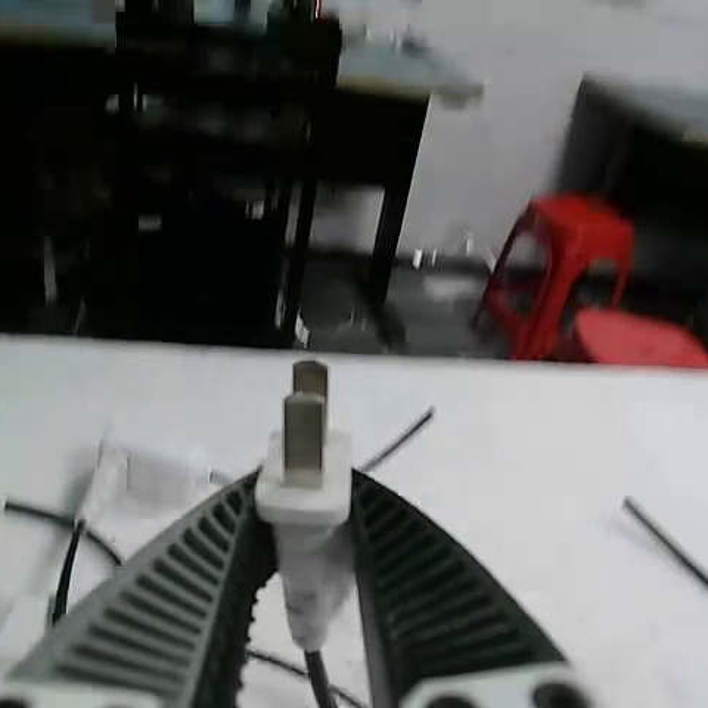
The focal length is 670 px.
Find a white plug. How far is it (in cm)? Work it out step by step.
Pixel: (303, 487)
Endpoints: (257, 507), (350, 506)
Size in the image = √((350 - 257)² + (507 - 506)²) = 93 px
Actual size ≈ 1.5 cm
Distance = focal length · actual size / size in the image = 670 · 1.5 / 93 = 10.8 cm
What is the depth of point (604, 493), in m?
0.379
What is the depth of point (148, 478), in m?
0.327
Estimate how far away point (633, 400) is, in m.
0.459
